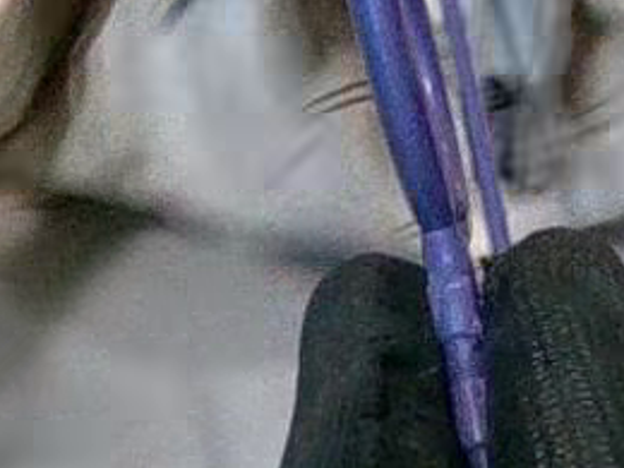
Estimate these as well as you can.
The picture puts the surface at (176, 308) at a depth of 0.311 m.
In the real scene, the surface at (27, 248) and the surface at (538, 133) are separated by 0.184 m, point to point.
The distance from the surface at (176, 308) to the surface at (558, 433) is 0.254 m.
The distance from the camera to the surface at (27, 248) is 0.351 m.
